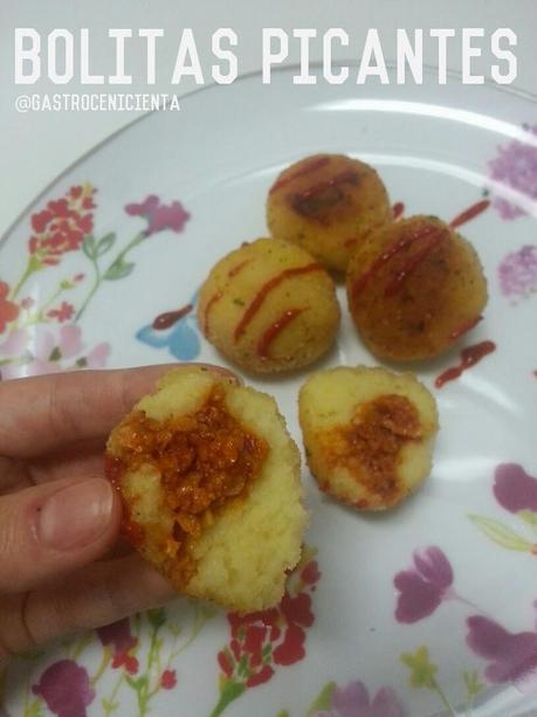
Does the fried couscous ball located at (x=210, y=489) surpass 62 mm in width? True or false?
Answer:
False
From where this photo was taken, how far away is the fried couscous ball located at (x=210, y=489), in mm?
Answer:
Around 171 mm
